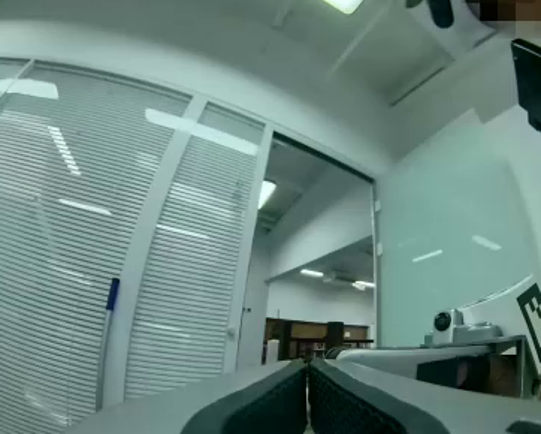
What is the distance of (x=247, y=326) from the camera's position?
4.23m

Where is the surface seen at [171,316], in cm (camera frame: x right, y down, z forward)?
(-43.7, 41.4, 88.4)

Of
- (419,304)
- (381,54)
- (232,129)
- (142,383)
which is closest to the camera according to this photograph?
(142,383)

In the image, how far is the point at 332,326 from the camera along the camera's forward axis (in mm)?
2354

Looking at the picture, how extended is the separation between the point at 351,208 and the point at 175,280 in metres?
2.35

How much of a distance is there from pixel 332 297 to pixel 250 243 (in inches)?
175.43

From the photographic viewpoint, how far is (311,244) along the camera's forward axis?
344.0 cm

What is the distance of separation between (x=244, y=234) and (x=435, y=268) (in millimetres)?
1083

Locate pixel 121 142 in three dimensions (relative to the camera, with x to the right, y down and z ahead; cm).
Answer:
(-76.9, -39.5, 107.9)

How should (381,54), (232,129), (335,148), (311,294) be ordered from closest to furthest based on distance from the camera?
1. (232,129)
2. (335,148)
3. (381,54)
4. (311,294)

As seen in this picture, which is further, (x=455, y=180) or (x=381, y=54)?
(x=381, y=54)

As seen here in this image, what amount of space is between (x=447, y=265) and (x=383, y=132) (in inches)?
60.48

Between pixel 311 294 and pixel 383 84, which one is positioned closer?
pixel 383 84

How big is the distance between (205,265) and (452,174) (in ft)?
4.84

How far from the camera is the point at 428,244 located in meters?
1.14

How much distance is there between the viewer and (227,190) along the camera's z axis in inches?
47.44

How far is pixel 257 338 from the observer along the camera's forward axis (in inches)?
165.42

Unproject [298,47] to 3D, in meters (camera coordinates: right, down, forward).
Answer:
(0.225, -1.675, 1.985)

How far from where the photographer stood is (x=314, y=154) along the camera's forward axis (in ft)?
5.22

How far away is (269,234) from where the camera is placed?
5105mm

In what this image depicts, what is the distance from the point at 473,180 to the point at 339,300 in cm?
460.5

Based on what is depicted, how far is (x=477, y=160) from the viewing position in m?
0.97

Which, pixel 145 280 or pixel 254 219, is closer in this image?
pixel 145 280
